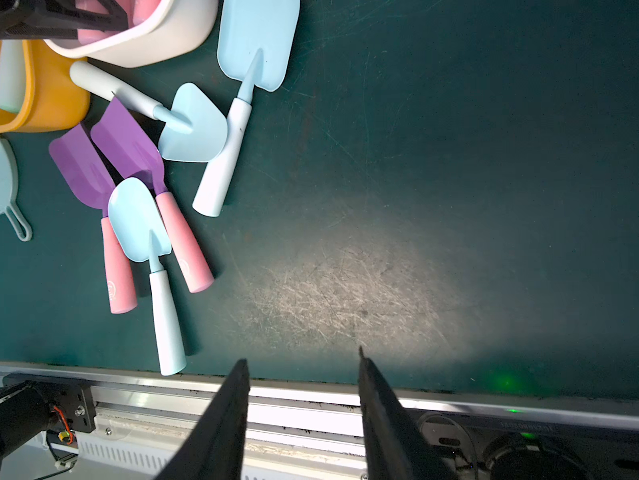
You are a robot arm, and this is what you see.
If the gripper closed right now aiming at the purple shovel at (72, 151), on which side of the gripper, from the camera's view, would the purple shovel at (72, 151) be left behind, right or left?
left
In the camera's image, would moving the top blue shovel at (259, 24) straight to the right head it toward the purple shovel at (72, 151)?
no
